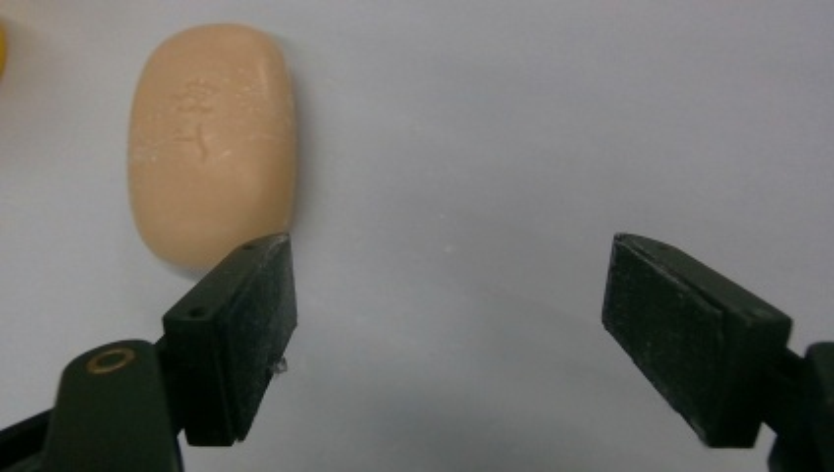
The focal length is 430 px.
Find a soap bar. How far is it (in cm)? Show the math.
Location: (213, 117)
Edge pixels: (128, 145), (294, 145)
Apparent size = 294 - 128 = 166 px
Actual size ~ 5.6 cm
Depth = focal length * actual size / apparent size = 430 * 5.6 / 166 = 14.5 cm
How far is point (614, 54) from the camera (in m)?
0.16
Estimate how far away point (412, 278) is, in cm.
14.6
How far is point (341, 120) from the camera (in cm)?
16.2
